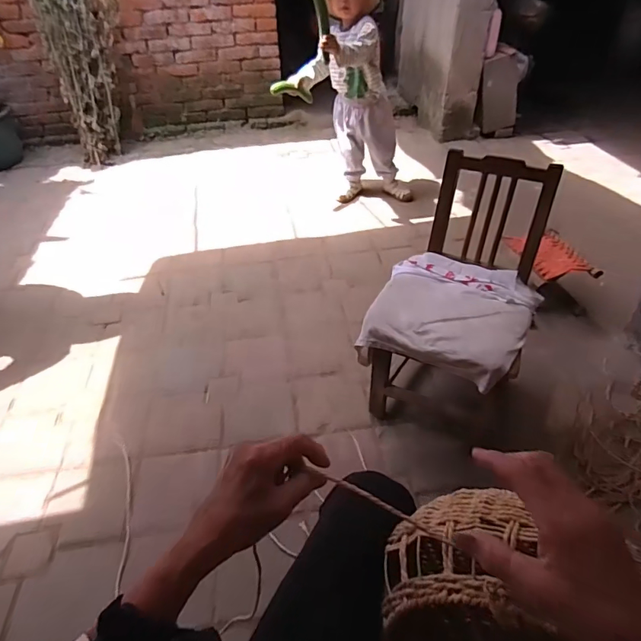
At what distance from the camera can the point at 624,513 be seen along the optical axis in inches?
42.97

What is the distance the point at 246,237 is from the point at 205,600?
56.92 inches

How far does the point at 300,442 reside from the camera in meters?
0.410

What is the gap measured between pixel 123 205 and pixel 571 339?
6.914 feet

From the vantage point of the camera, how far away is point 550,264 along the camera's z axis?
155.2 centimetres

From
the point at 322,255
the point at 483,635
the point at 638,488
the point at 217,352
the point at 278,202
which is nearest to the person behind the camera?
the point at 483,635

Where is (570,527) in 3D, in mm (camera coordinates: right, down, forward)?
(156, 129, 285)

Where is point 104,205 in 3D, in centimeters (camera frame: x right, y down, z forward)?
(-110.9, -58.9, 235.2)

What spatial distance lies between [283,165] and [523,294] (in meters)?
1.811

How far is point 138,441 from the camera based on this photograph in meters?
1.234

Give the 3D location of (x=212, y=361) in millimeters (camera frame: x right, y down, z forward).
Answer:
(-344, 133, 1463)

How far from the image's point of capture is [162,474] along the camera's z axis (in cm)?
114.9

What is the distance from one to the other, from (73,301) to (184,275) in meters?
0.417

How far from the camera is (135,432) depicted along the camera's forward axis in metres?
1.263

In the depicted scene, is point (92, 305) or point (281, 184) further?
point (281, 184)

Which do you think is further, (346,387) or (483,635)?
(346,387)

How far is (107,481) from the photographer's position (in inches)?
45.00

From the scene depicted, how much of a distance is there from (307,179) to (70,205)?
4.081 feet

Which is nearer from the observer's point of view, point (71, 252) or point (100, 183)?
point (71, 252)

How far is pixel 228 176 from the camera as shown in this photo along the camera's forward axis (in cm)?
249.2

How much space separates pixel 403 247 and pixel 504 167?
2.943 ft

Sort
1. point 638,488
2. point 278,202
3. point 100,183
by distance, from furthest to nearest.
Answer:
point 100,183
point 278,202
point 638,488

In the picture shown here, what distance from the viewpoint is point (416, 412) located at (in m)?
1.248
